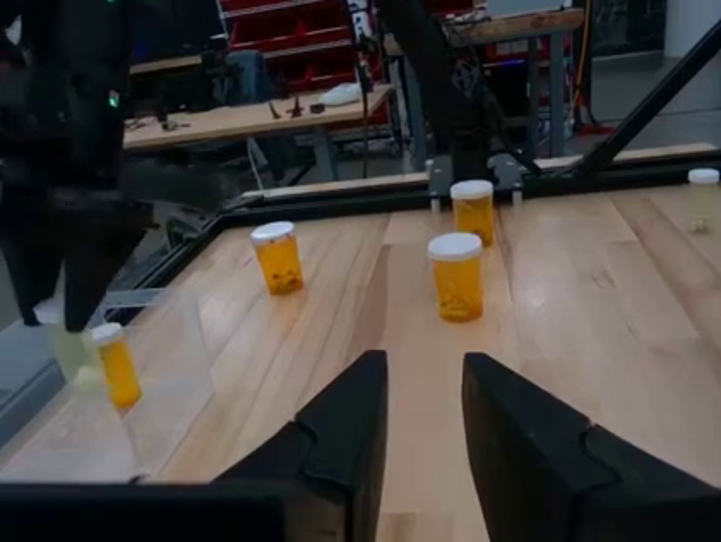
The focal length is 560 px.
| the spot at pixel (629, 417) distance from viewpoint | 34 cm |
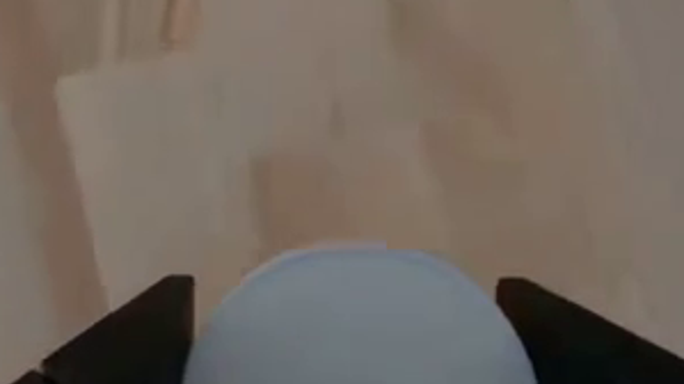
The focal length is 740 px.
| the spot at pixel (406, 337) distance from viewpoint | 9 cm |
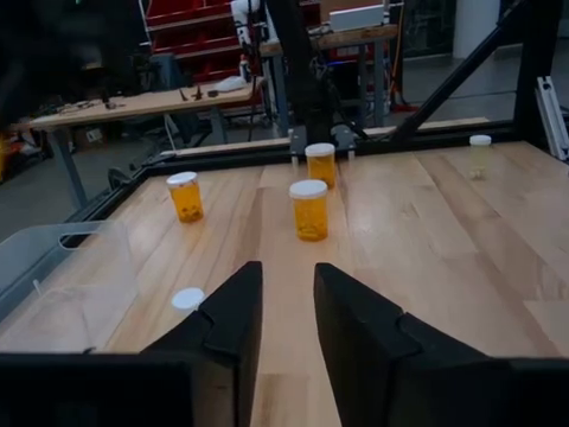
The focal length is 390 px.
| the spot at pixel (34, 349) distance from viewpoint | 35 cm |
